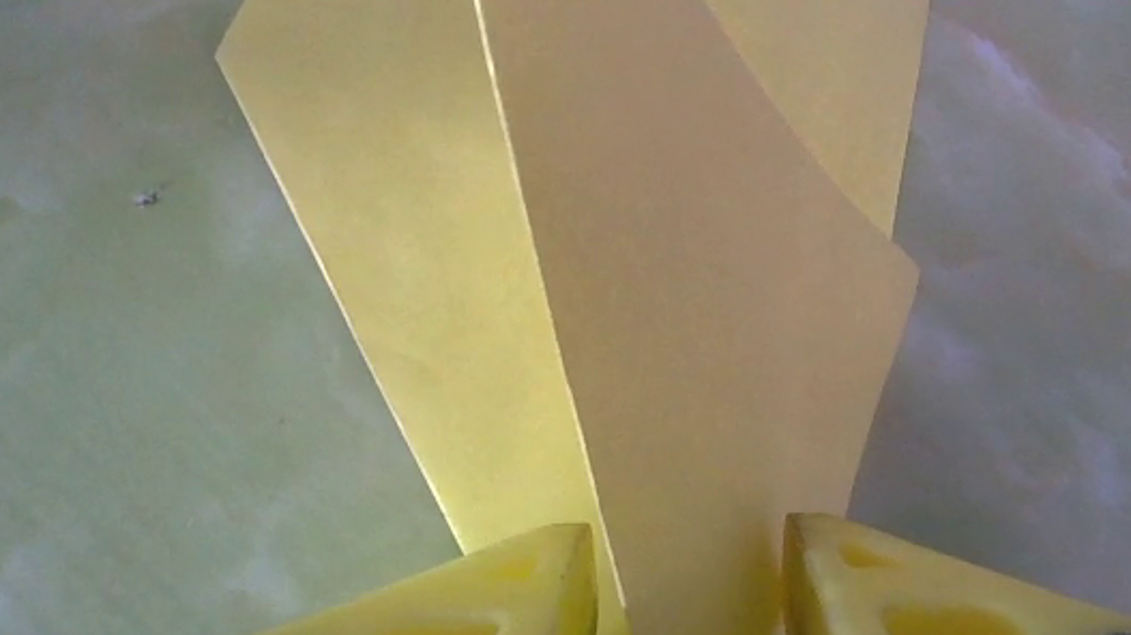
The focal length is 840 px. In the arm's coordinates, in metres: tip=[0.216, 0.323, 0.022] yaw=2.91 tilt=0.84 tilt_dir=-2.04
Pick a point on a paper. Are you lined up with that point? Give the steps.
Paper: pixel (627, 314)
Where the gripper would land, going straight down: (689, 558)
Offset right in the image ≈ -0.008 m
Offset up in the image ≈ 0.028 m
Image right, in the arm's axes = (cos(yaw), sin(yaw)) = (cos(2.91), sin(2.91)) = (-0.973, 0.230)
Image up, in the arm's axes = (-sin(yaw), cos(yaw)) = (-0.230, -0.973)
Move = offset right × image right + offset up × image up = -0.008 × (-0.973, 0.230) + 0.028 × (-0.230, -0.973) = (0.001, -0.029) m
Target = tip + move = (0.216, 0.323) + (0.001, -0.029) = (0.217, 0.294) m
Distance to move = √(0.001² + (-0.029)²) = 0.029 m
Lined up (within 0.02 m)? 0.029 ≥ 0.02, so no
